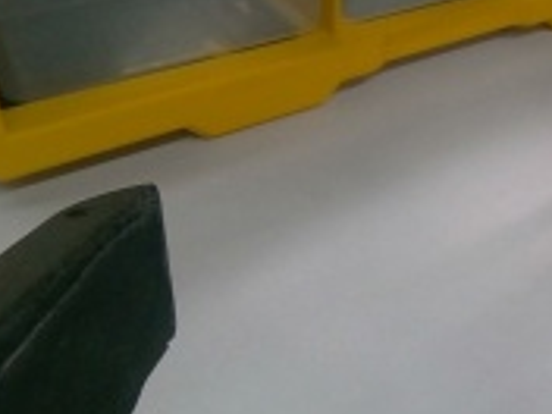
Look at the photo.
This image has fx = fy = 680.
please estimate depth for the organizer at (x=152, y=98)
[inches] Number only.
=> 9.3
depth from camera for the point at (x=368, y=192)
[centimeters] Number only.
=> 23.2
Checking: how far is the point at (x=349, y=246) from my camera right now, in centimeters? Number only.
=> 21.3
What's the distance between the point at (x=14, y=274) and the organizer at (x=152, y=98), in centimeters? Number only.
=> 16.8
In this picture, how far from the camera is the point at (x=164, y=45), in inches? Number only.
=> 9.7
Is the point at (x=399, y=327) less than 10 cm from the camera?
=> nope
